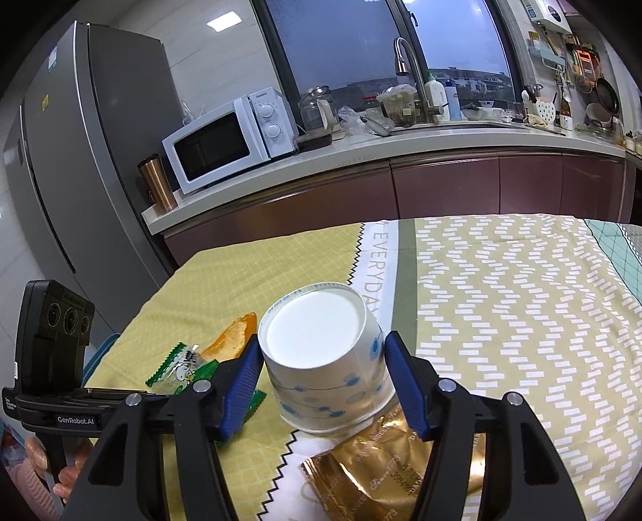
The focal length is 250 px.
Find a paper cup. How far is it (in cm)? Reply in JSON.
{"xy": [319, 337], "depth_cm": 10.5}
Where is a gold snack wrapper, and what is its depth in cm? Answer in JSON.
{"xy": [371, 476], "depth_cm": 9.8}
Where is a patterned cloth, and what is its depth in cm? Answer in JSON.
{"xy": [509, 303], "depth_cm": 17.3}
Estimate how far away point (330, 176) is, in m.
0.592
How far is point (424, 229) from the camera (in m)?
0.299
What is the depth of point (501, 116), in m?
0.791
